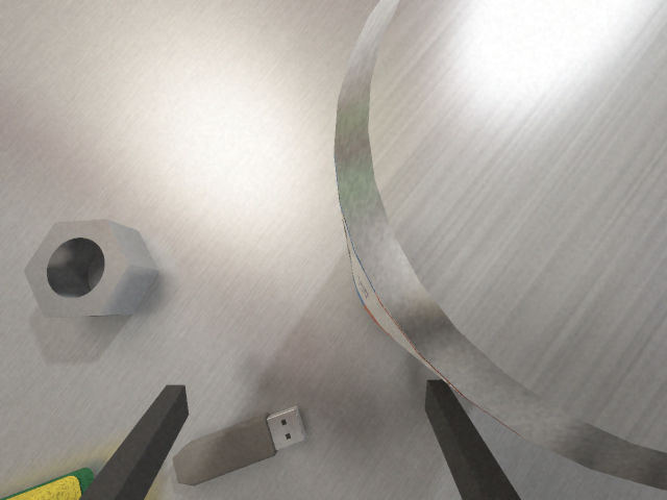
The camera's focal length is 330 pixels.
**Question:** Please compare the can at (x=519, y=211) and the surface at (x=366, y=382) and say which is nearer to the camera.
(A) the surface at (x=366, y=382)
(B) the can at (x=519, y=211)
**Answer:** (B)

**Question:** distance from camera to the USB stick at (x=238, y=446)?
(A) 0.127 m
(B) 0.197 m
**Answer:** (A)

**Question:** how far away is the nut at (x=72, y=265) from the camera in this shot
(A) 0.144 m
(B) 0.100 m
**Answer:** (A)

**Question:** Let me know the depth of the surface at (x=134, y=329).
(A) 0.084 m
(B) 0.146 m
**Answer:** (B)

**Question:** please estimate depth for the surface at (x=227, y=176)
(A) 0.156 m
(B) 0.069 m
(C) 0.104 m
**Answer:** (A)

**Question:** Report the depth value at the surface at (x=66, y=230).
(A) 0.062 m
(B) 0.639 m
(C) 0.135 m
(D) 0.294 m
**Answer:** (C)

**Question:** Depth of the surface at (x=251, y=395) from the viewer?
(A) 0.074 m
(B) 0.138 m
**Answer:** (B)

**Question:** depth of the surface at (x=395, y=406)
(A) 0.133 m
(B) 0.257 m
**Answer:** (A)

